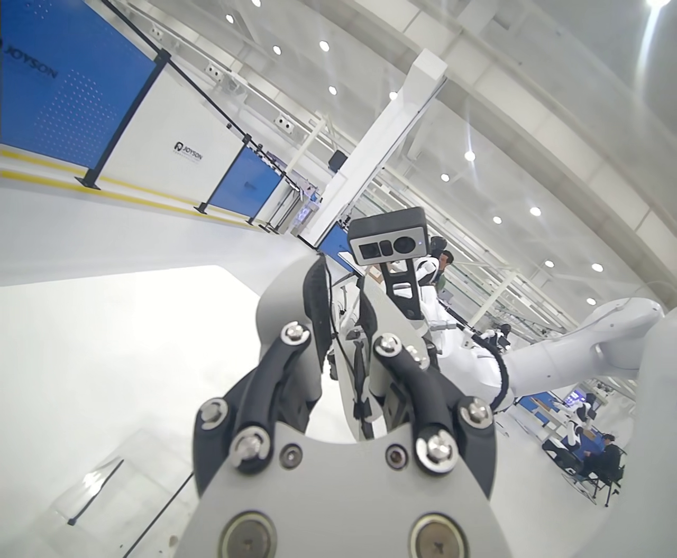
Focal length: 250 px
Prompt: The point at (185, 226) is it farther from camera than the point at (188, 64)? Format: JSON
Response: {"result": false}

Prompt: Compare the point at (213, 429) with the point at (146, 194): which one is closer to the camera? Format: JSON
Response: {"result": "point at (213, 429)"}

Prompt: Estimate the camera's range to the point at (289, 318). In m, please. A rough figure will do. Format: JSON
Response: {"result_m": 0.1}

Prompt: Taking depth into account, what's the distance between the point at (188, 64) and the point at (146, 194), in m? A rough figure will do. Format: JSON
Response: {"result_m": 3.7}

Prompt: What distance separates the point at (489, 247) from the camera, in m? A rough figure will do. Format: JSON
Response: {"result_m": 5.4}

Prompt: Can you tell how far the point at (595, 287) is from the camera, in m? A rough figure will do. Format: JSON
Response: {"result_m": 4.7}

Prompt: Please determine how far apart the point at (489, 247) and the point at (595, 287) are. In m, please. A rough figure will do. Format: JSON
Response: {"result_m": 2.1}

